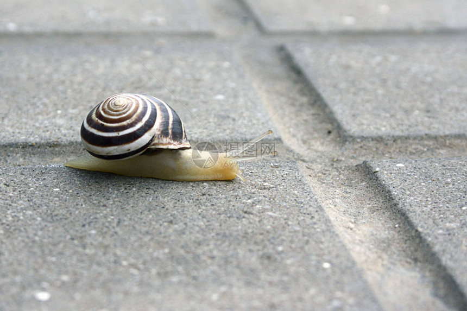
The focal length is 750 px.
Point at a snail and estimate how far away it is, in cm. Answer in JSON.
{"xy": [147, 143], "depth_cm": 15.6}
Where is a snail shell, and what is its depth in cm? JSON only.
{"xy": [132, 127], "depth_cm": 15.4}
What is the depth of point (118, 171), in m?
0.156
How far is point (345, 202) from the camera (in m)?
0.150
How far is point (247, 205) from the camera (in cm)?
14.5
